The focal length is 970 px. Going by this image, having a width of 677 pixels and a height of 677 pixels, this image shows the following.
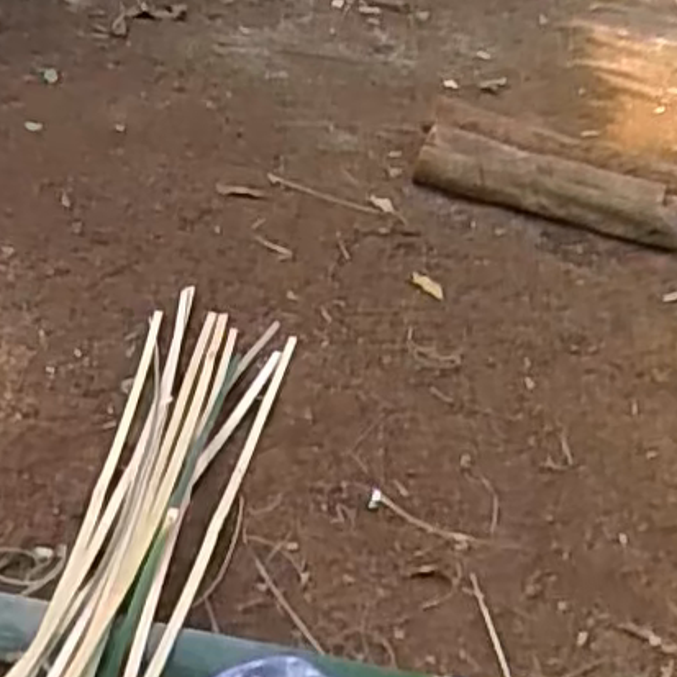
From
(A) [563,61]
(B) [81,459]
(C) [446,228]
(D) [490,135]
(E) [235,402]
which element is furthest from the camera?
(A) [563,61]

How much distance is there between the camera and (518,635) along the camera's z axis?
103.2 centimetres

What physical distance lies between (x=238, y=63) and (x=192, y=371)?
123.0 centimetres

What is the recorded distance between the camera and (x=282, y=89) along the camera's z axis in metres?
2.185

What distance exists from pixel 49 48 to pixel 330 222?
1099 millimetres

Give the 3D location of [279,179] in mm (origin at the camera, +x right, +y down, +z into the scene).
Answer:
(-109, -296, 1779)

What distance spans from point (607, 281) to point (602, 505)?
56.6 cm

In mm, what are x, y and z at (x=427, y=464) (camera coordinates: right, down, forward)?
(103, 149, 1205)

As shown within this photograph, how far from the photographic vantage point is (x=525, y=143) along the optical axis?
185.2cm

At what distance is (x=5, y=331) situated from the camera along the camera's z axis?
130.0 cm

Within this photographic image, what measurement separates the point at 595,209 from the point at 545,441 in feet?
2.124

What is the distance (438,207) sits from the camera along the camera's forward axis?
175.7 centimetres

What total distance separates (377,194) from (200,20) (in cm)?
115.9

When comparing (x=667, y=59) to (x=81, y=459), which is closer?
(x=81, y=459)

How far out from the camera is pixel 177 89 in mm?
2087

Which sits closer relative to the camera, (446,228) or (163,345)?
(163,345)

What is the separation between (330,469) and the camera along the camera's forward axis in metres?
1.166

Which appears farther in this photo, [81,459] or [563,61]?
[563,61]

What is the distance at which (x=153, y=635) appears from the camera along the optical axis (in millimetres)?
879

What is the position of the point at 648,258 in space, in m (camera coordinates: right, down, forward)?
(0.532, -0.144, 1.747)

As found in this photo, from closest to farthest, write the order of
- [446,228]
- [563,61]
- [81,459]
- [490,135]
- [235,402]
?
[81,459], [235,402], [446,228], [490,135], [563,61]

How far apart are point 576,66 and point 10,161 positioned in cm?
145.4

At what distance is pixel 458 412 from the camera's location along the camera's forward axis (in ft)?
4.260
